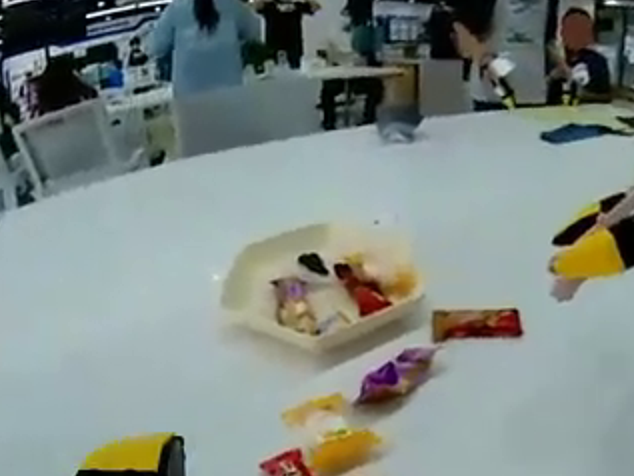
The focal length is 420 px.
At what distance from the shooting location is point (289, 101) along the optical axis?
123.5 cm

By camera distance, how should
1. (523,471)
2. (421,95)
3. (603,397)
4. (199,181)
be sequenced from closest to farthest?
(523,471) → (603,397) → (199,181) → (421,95)

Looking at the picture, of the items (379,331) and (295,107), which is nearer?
(379,331)

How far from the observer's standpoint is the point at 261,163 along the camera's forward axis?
0.91m

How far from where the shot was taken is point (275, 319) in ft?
1.29

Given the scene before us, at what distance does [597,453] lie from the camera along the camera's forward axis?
0.720ft

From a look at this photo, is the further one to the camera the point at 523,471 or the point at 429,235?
the point at 429,235

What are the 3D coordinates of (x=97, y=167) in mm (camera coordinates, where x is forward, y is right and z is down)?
(1687, -993, -301)

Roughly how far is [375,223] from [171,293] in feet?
0.96

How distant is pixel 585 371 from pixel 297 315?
0.859 feet

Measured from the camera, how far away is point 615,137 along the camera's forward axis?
101.5 centimetres

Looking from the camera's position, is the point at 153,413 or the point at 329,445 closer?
the point at 329,445

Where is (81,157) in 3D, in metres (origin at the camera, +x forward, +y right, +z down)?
(1.632, -1.055, -0.339)

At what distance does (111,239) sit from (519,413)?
61.7 centimetres

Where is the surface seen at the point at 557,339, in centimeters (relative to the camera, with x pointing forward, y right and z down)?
(33.4, 21.5, 9.4)

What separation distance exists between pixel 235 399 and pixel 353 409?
0.317ft

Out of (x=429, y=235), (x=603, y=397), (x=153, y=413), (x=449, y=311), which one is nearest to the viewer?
(x=603, y=397)

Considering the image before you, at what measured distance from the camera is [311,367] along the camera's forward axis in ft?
1.15

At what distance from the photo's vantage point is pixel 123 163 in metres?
1.69

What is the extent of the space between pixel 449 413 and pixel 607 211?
193 mm

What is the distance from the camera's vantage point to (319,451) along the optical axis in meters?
0.25

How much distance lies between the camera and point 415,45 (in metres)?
5.14

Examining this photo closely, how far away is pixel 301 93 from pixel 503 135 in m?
0.61
